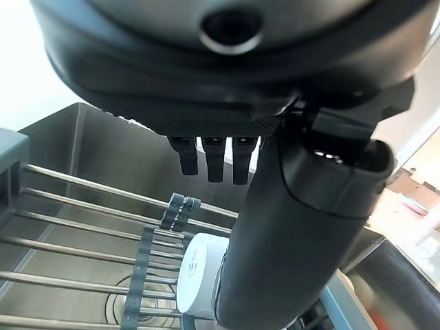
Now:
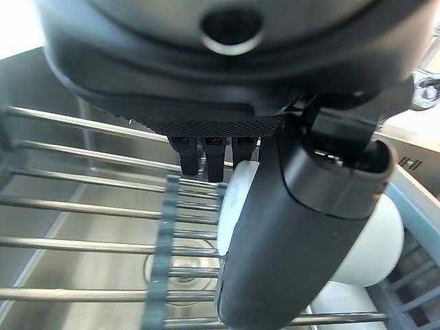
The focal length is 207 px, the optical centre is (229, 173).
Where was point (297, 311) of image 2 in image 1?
on the gripper
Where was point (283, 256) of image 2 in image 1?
on the gripper
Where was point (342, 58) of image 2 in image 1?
on the gripper
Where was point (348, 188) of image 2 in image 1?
on the gripper
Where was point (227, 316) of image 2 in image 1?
on the gripper
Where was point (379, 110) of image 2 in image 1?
on the gripper
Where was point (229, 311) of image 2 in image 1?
on the gripper
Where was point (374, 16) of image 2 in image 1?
on the gripper
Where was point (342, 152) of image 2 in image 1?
on the gripper
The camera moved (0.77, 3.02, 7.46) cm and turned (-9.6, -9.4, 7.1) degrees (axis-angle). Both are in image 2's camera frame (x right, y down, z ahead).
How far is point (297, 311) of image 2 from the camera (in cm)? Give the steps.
In image 1: it moves with the camera, so can't triangulate
Depth by eye ~ 7.3 cm
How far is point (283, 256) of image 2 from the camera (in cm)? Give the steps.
In image 1: it moves with the camera, so can't triangulate
Depth by eye ~ 6.1 cm
